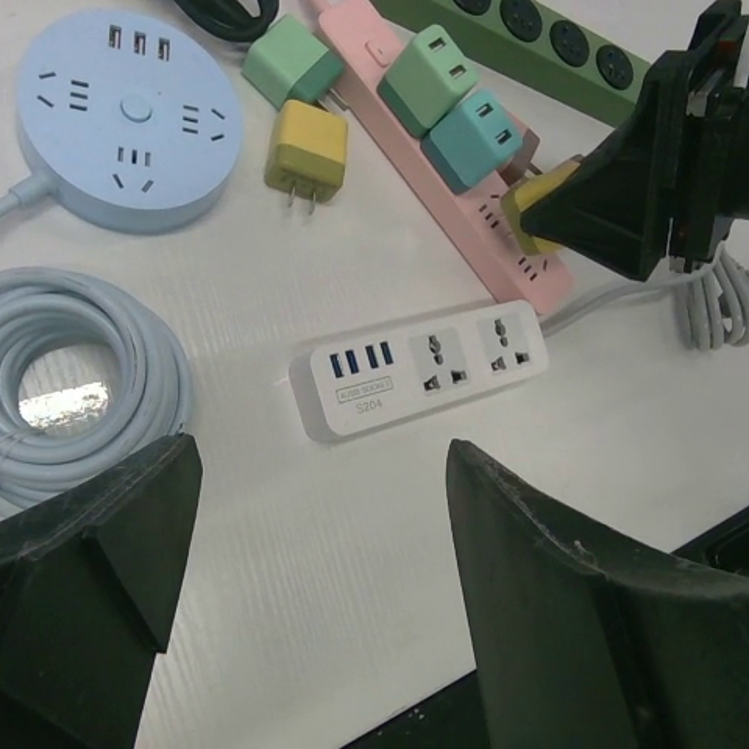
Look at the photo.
Rotate the picture so its left edge becomes the top. Is the pink power strip now below or above the teal plug at (476, 139)?
Above
When the teal plug at (476, 139) is pulled away from the green plug at (289, 66), which side of the teal plug at (476, 139) goes last, left or right?
Left
In a NumPy image array indexed as img[row, col] with row 0 at the top, is the row index of the pink power strip smaller than that of the yellow plug at (306, 164)?
Yes
